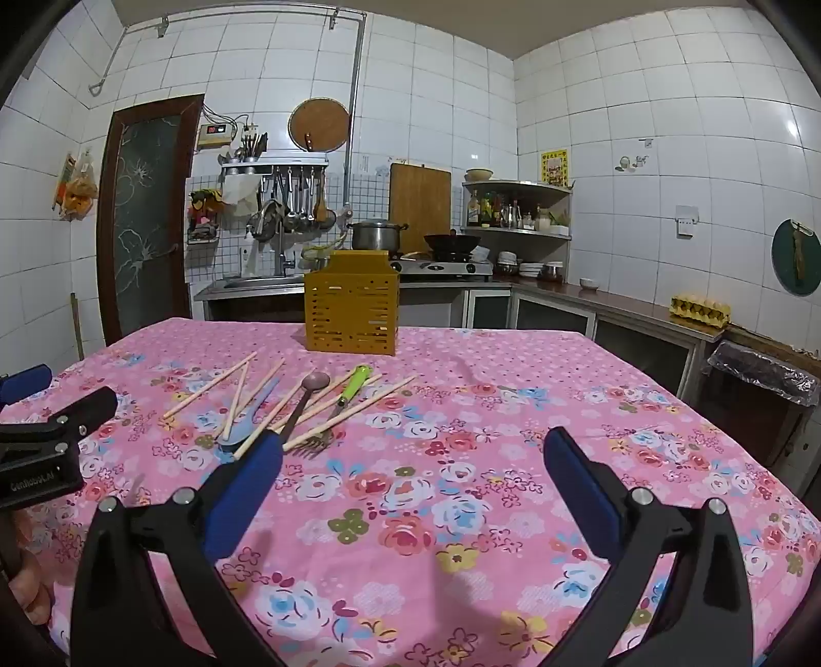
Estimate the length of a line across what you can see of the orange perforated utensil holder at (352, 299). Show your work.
Actual span ~ 15.5 cm
Edges: (304, 300), (397, 303)
Span in the image = sqrt((397 - 304)**2 + (303 - 300)**2) = 93 px
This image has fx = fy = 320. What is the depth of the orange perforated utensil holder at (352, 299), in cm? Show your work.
Distance from the camera = focal length * actual span / span in the image = 320 * 15.5 / 93 = 53.3 cm
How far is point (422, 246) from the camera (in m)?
1.968
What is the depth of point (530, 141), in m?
1.995
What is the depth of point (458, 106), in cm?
182.9
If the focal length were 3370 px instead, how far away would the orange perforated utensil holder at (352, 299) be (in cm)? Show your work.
Distance from the camera = focal length * actual span / span in the image = 3370 * 15.5 / 93 = 561.7 cm
